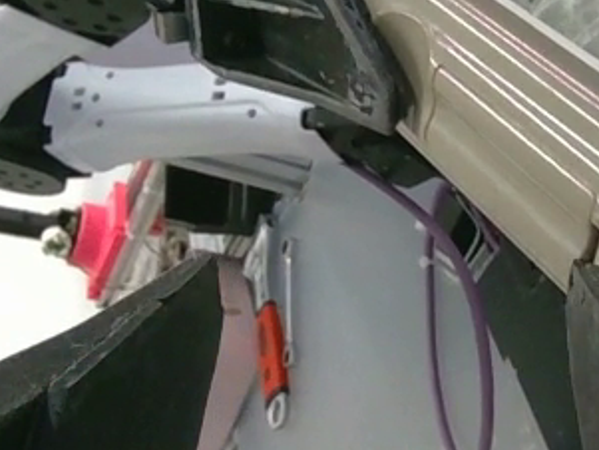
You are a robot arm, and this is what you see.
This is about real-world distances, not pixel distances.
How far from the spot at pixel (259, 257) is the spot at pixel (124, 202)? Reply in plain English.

distance from the spot at pixel (124, 202) to the spot at pixel (259, 257) is roughly 0.624 meters

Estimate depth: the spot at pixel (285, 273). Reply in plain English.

From the lens, the spot at pixel (285, 273) is about 0.885 meters away.

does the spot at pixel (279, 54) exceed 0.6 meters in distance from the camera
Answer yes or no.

No

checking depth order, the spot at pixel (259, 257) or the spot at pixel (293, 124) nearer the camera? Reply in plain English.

Looking at the spot at pixel (259, 257) and the spot at pixel (293, 124), the camera sits closer to the spot at pixel (293, 124).

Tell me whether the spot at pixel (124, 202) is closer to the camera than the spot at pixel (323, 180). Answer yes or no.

No

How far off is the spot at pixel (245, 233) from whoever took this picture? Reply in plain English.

Looking through the camera, the spot at pixel (245, 233) is about 0.974 meters away.

